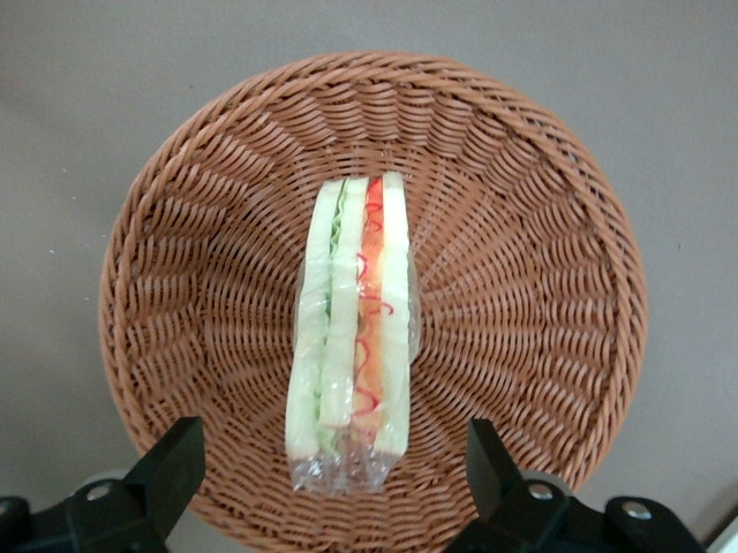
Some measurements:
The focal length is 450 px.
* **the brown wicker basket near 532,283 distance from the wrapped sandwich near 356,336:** 14.0 cm
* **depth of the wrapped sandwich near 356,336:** 19.0 cm
